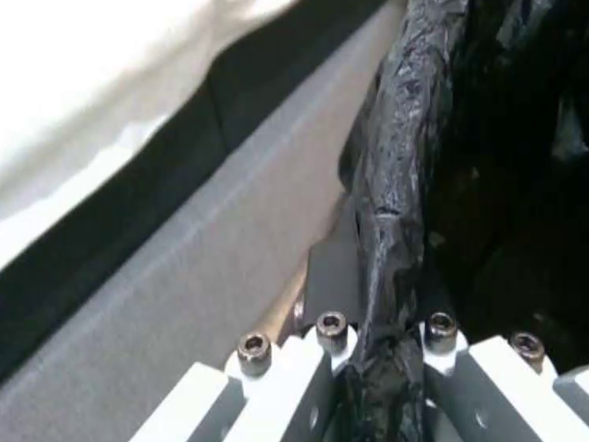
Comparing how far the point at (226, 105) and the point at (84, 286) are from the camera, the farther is the point at (226, 105).
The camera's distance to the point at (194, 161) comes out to 45 centimeters.
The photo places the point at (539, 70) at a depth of 15 centimeters.
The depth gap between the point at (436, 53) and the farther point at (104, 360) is 29 centimeters.
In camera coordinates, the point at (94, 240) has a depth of 38 centimeters.
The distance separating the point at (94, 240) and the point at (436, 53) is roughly 35 centimeters.
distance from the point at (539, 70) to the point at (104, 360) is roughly 42 centimeters
